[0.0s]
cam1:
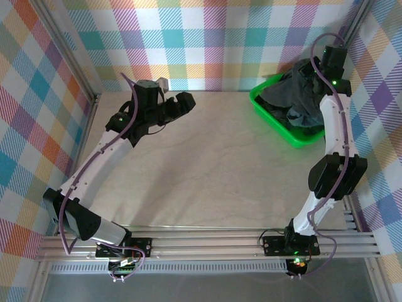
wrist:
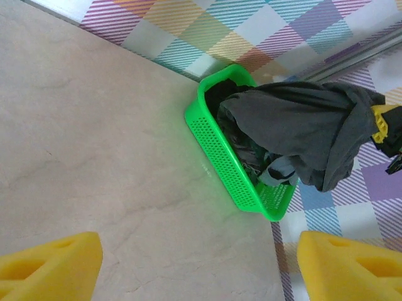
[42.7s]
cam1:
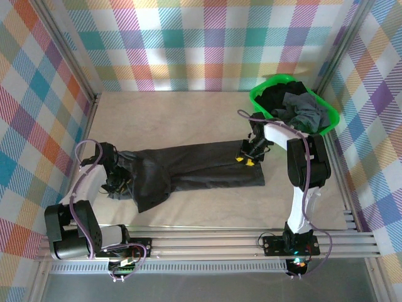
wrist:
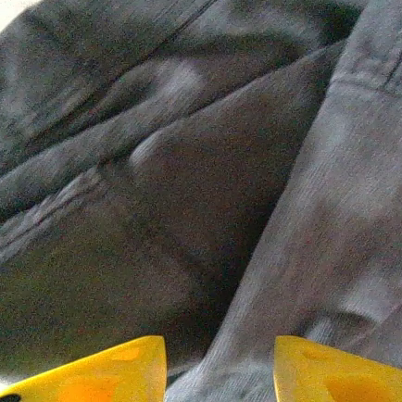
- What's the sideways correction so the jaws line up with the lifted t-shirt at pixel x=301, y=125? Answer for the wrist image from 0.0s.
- 18.6 centimeters right
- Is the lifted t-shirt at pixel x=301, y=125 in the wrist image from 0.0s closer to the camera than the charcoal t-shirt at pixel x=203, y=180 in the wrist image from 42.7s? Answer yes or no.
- no
